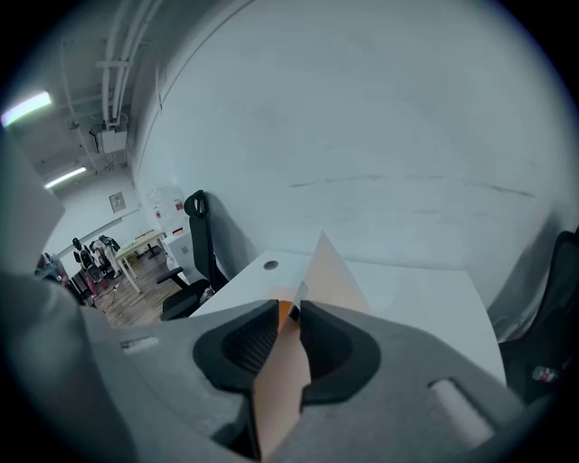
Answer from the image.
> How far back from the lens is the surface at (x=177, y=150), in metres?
0.816 m
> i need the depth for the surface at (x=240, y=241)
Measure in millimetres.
851 mm
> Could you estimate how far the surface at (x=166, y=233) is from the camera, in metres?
1.006 m
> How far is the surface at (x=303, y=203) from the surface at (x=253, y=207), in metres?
0.273 m
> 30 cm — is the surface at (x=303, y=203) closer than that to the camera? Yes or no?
no
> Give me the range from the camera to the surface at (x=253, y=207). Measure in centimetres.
66.5 cm
